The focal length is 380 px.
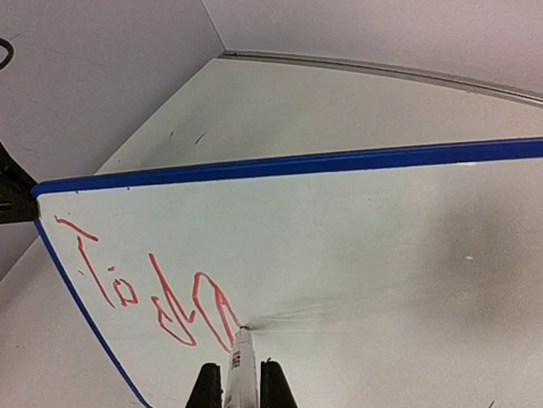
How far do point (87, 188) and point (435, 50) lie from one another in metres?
0.468

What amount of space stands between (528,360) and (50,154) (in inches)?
24.72

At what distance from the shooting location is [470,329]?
143 millimetres

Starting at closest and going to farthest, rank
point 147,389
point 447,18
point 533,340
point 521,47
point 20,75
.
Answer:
1. point 533,340
2. point 147,389
3. point 521,47
4. point 447,18
5. point 20,75

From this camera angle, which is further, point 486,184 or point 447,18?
point 447,18

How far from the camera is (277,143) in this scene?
470mm

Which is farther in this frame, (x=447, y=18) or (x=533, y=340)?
(x=447, y=18)

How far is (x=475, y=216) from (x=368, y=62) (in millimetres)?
482

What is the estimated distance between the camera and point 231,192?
14.0cm

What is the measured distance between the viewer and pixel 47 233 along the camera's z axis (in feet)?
0.631

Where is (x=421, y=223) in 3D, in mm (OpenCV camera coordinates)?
(51, 7, 123)

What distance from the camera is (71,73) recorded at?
51.2cm

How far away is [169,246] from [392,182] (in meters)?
0.101

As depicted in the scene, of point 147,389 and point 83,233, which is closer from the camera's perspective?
point 83,233

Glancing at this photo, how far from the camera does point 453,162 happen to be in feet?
0.359

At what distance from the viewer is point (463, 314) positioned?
0.458 feet

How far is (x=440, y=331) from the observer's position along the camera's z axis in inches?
5.85

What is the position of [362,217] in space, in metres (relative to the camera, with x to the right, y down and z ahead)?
(0.032, 0.005, 0.129)

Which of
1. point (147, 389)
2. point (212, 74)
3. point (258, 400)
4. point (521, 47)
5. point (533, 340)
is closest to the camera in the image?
point (258, 400)

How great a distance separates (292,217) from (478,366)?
0.388 feet

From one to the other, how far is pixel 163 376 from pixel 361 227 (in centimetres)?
18.3

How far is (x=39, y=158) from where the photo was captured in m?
0.515

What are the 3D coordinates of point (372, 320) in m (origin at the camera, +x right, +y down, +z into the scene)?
(0.044, 0.050, 0.156)
